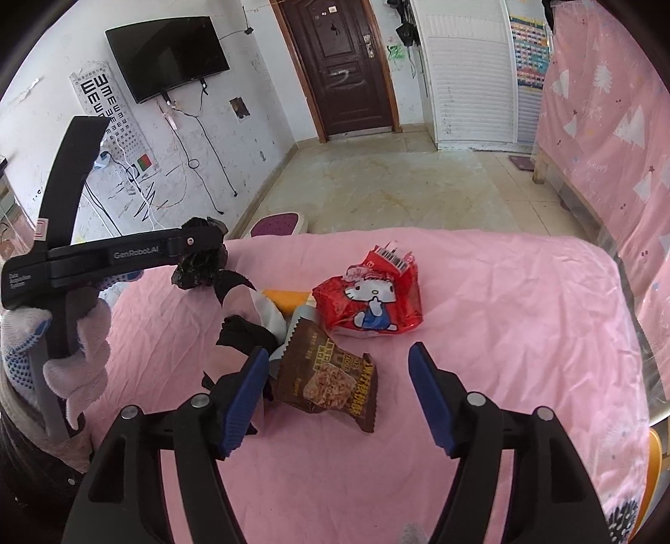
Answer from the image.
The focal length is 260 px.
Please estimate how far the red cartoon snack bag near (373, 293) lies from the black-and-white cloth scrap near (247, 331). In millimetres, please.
77 mm
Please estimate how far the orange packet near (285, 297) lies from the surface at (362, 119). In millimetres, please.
2759 mm
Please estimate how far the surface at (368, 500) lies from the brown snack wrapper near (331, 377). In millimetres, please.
71 mm
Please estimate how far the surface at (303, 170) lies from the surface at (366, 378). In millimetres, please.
2328 mm
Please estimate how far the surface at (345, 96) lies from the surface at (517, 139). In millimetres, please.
1728 mm
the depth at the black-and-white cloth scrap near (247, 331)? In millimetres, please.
142 mm
